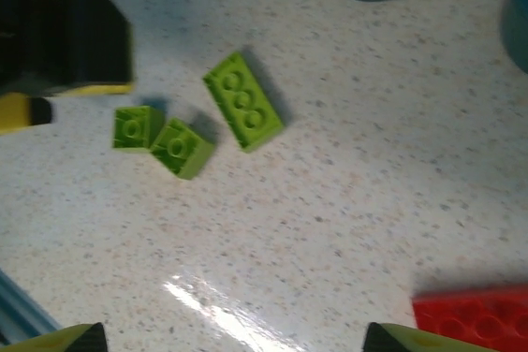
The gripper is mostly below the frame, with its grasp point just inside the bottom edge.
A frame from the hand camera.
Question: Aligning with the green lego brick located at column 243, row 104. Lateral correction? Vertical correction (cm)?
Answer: 0.7 centimeters to the right / 2.4 centimeters up.

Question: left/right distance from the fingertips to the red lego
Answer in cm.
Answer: 12.4 centimeters to the right.

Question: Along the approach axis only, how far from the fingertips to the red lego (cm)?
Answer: 6.7 centimeters.

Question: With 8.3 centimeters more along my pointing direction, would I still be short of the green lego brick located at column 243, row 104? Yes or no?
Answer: Yes.

